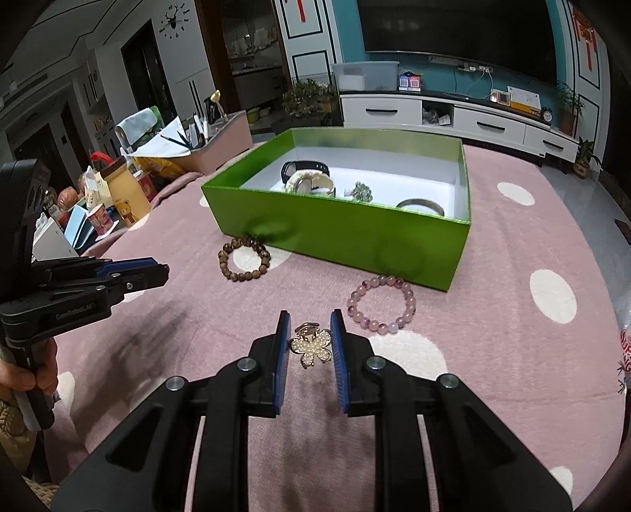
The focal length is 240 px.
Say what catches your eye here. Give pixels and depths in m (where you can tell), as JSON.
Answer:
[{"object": "pink bead bracelet", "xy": [381, 303]}, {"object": "green box", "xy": [338, 232], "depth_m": 0.202}, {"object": "cream watch", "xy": [309, 183], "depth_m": 0.314}, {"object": "sparkly flower hair clip", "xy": [311, 347], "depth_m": 0.109}, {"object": "silver bangle", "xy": [419, 206]}, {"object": "brown bead bracelet", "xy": [244, 257]}]

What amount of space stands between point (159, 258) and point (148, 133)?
0.52m

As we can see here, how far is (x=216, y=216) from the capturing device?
282mm

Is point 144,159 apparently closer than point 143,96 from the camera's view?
Yes

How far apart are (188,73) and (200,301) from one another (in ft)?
10.13

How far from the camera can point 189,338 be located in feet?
0.65

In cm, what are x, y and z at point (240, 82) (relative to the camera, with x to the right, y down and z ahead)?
(-92.3, -222.5, 244.1)

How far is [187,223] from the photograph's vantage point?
13.68 inches

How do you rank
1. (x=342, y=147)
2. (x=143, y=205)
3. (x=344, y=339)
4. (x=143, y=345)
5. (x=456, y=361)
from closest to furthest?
(x=344, y=339), (x=456, y=361), (x=143, y=345), (x=342, y=147), (x=143, y=205)

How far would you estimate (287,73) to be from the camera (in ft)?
5.70

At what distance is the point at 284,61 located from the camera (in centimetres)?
166.2

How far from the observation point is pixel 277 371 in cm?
7.6

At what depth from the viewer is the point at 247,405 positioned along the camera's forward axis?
0.06 metres

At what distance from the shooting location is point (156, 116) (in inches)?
21.66

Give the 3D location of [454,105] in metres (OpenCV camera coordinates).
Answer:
(0.991, -1.050, 1.233)

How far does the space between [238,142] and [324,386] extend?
565 millimetres

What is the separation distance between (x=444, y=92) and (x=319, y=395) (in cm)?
209.9
